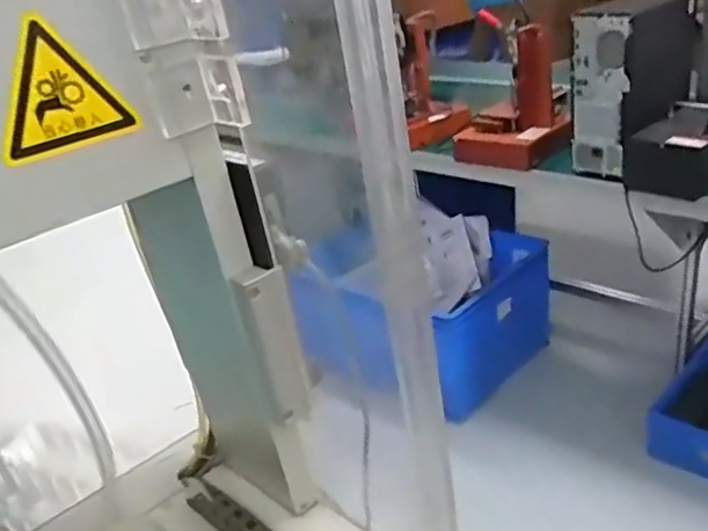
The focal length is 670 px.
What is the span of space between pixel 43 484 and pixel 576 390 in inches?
58.49

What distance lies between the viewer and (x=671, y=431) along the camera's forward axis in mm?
1622

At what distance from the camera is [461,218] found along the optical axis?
7.582ft

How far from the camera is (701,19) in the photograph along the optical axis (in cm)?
146.2

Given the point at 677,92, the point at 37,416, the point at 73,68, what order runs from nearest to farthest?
1. the point at 73,68
2. the point at 37,416
3. the point at 677,92

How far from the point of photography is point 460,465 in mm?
2008

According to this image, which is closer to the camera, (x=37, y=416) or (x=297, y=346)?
(x=297, y=346)

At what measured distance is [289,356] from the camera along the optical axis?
0.515 meters

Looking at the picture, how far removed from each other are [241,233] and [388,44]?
20.8cm

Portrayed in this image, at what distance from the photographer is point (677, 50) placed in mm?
1564

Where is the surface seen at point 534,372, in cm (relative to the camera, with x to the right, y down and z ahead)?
(60.9, 36.0, 218.5)

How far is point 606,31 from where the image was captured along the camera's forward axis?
1353 millimetres

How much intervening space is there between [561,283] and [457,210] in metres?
0.460

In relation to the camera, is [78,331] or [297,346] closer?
[297,346]

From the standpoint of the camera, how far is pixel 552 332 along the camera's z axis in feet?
7.646

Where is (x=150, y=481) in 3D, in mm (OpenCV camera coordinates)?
(-198, 213, 671)

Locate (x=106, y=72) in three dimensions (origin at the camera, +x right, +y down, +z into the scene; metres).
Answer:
(-0.137, -0.107, 0.409)

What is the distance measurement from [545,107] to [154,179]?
1427mm

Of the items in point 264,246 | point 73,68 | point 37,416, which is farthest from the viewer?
point 37,416

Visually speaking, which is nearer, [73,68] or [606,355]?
[73,68]

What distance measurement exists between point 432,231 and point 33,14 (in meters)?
2.017

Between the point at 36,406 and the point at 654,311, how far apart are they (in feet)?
5.954

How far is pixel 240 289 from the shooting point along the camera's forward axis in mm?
483
